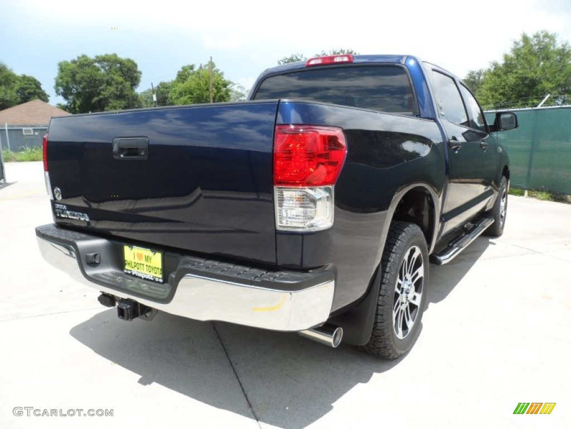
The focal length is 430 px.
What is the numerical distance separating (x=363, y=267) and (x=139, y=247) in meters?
1.23

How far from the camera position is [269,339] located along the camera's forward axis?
299cm

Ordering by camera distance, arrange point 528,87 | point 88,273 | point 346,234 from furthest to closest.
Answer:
point 528,87
point 88,273
point 346,234

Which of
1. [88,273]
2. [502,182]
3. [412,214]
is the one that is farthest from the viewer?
[502,182]

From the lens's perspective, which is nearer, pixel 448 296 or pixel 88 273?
pixel 88 273

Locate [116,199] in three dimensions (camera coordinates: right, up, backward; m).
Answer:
(-0.96, 0.08, -2.42)

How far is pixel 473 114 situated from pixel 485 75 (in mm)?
46565

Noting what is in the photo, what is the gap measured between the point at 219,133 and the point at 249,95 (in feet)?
7.38

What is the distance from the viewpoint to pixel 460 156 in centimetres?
349

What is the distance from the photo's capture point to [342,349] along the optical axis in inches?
113

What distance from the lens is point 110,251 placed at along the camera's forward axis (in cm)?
253

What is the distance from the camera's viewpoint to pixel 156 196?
2.23 meters

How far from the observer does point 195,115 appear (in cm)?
209

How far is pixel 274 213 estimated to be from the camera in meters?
1.88

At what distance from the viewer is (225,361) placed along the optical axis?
2.73 meters

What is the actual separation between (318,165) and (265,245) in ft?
1.40

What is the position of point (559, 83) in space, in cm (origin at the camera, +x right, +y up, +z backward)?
(2438, 1163, -3803)

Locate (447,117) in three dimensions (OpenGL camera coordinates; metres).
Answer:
(1.33, 0.79, -3.51)

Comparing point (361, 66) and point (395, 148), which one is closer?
point (395, 148)

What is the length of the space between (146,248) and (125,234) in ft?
0.69

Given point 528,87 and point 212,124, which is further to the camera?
point 528,87

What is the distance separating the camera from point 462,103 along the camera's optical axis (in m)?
4.18

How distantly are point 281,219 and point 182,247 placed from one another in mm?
650
